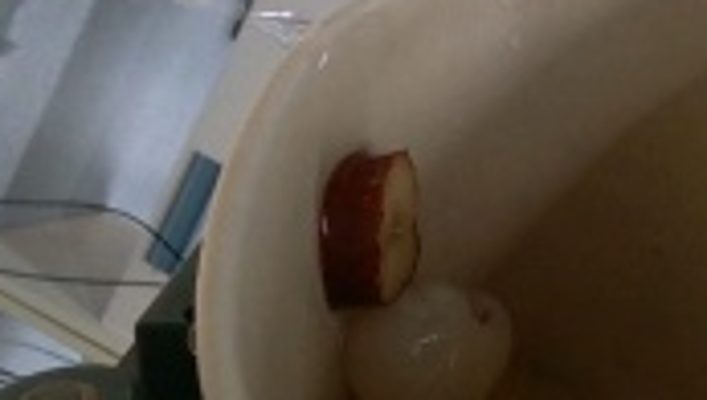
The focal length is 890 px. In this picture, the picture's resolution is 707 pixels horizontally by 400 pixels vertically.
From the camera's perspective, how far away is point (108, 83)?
1.85 meters

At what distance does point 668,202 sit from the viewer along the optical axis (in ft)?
0.40

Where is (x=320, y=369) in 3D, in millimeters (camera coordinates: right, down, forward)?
(-3, 18, 96)

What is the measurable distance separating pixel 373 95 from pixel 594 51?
0.03m

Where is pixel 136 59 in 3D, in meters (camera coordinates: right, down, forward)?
(-0.428, -0.290, 1.901)

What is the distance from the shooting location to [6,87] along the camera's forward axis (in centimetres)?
157.7

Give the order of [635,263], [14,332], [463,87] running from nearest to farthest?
[463,87], [635,263], [14,332]

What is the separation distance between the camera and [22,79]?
160.4 cm

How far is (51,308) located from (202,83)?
30.22 inches

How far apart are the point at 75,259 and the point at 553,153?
1.69 metres

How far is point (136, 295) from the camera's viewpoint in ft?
5.13

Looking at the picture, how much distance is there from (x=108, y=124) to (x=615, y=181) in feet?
6.16

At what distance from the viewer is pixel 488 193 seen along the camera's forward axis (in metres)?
0.13

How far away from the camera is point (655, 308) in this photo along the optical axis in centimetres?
13.5

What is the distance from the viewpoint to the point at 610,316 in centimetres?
14.2

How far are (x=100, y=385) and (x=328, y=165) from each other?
0.03 meters

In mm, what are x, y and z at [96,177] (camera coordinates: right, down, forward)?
(-527, -50, 1986)

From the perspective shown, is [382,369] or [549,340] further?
[549,340]

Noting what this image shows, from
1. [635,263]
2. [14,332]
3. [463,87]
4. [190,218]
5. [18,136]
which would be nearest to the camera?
[463,87]

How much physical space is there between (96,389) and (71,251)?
1.77 metres

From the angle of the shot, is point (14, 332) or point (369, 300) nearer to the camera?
point (369, 300)

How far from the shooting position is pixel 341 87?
0.305 feet
